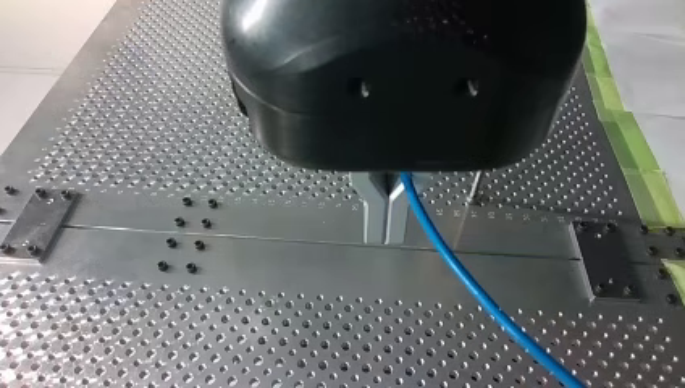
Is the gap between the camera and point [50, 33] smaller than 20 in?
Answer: No.
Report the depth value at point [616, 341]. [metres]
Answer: 0.474 m.
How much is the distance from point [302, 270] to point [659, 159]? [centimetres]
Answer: 48.6 cm.
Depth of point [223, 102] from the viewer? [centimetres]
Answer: 69.9 cm.
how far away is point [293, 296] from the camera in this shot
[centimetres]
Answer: 50.0 cm.
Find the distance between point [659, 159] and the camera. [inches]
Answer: 25.2 in.
